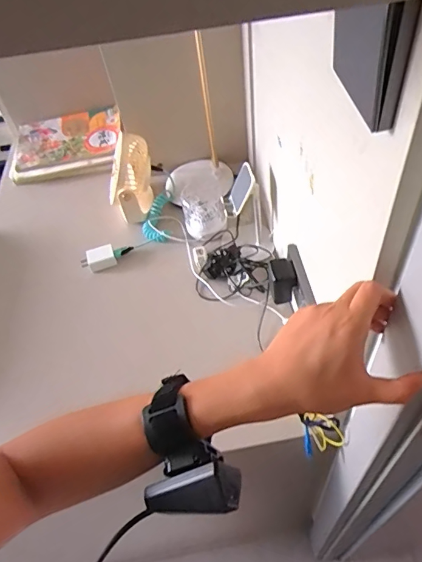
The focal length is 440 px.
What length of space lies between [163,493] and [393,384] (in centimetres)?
18.6

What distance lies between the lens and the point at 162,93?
82.1 cm

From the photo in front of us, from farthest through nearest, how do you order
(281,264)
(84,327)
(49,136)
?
(49,136) > (84,327) > (281,264)

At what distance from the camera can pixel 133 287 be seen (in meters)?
0.867

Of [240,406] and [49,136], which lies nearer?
[240,406]

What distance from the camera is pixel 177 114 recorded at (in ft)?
2.915

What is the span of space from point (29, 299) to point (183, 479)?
690 mm

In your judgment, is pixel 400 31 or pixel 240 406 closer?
pixel 400 31

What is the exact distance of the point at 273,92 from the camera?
29.32 inches

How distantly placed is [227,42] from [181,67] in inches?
3.78

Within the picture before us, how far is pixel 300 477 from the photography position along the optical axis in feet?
3.940

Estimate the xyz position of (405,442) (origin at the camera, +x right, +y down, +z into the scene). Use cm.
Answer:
(18.5, 15.4, 41.9)

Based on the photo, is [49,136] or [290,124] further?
[49,136]

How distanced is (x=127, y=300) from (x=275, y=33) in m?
0.542

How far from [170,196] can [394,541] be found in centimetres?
104.9

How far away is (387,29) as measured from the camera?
0.215 meters

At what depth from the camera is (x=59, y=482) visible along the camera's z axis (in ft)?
1.164

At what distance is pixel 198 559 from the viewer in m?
1.214

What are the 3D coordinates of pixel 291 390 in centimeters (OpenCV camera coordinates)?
(5.7, 7.7, 31.2)

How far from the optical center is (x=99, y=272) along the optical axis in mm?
881

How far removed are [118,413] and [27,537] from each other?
76.9cm

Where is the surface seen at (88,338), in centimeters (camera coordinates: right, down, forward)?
(-23.6, 11.1, 87.5)

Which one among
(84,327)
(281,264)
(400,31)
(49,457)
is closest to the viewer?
(400,31)
